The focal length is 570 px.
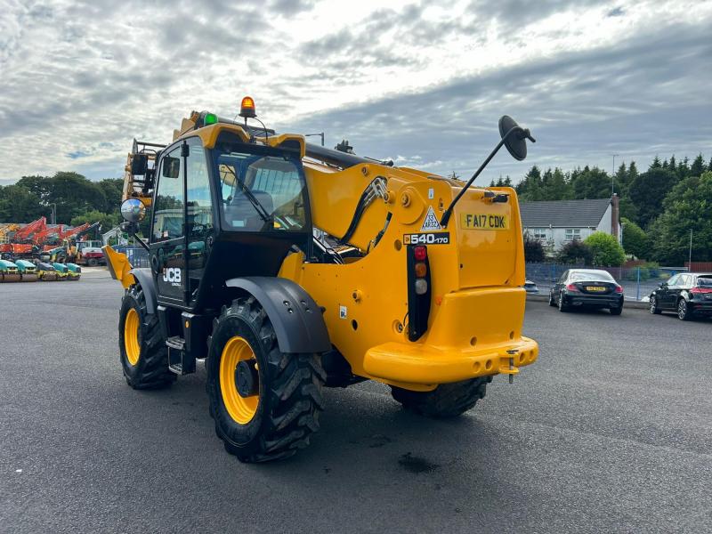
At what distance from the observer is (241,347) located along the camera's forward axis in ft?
15.6

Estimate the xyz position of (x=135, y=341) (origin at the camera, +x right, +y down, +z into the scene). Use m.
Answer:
(-2.70, 0.91, 6.98)

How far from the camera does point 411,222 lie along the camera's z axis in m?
4.15

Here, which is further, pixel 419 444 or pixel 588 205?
pixel 588 205

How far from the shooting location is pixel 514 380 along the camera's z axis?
7.35m

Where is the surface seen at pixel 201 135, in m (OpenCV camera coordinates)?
(-1.34, -1.14, 4.96)

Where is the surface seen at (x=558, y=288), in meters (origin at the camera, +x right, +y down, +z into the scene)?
(6.28, 0.68, 17.69)

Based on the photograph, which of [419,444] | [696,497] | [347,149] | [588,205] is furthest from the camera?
[588,205]

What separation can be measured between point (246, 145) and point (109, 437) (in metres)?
2.83

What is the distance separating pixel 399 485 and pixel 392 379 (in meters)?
0.77

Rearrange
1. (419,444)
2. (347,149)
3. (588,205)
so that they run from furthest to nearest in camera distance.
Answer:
1. (588,205)
2. (347,149)
3. (419,444)

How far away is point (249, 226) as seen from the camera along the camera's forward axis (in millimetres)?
4977

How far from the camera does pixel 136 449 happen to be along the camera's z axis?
4.69m

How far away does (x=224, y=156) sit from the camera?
4973mm

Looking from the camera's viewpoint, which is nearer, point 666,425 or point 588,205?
point 666,425

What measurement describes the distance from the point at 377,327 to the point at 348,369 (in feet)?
2.25

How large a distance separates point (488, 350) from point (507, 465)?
102cm

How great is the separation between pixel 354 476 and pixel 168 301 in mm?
2790

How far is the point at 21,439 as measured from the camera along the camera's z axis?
16.1 ft

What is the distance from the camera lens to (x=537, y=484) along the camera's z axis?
4.09 metres

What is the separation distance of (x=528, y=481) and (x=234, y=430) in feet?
7.41

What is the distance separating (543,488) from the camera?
13.2 feet

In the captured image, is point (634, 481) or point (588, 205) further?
point (588, 205)
